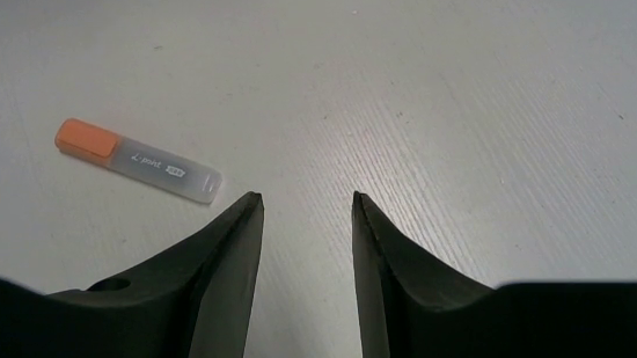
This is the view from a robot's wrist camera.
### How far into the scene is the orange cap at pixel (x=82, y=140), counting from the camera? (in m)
~0.302 metres

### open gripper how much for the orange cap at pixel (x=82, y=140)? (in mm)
~23 millimetres

